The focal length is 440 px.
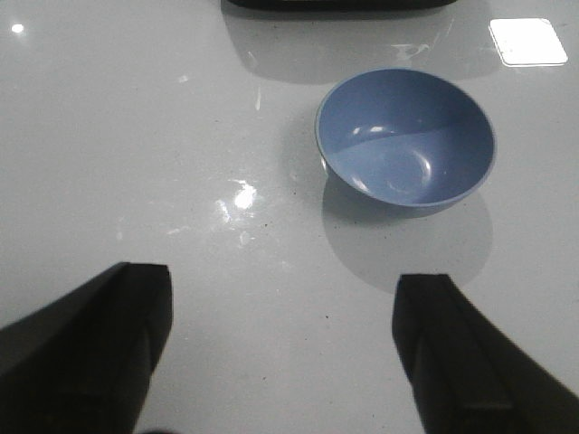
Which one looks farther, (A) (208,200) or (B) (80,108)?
(B) (80,108)

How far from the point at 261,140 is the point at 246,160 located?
2.6cm

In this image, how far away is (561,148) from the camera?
0.402 m

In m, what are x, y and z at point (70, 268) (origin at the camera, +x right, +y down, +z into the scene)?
(-0.163, 0.054, 0.332)

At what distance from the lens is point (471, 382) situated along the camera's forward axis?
0.075 meters

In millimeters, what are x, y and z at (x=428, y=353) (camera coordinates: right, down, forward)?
(26, 30, 85)

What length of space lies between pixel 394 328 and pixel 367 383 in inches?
8.21

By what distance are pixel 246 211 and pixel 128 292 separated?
264 millimetres

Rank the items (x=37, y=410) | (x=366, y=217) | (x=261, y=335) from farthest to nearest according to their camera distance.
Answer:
(x=366, y=217) → (x=261, y=335) → (x=37, y=410)

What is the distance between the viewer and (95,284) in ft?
0.314

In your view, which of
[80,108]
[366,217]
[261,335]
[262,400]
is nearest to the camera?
[262,400]

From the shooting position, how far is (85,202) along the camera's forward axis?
363 mm

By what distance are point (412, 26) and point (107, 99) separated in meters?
0.328

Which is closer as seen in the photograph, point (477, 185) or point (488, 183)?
point (477, 185)

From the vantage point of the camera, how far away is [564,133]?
0.412 meters

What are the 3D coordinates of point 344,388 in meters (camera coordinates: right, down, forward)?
(0.035, 0.125, 0.292)

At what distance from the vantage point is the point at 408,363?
0.096 meters

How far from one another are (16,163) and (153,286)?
0.350 metres

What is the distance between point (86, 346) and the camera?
0.081 metres

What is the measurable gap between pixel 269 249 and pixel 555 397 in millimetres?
279

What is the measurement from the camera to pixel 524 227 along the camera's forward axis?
35.9 centimetres

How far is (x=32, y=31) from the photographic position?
1.550 ft

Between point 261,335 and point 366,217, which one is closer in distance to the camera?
point 261,335
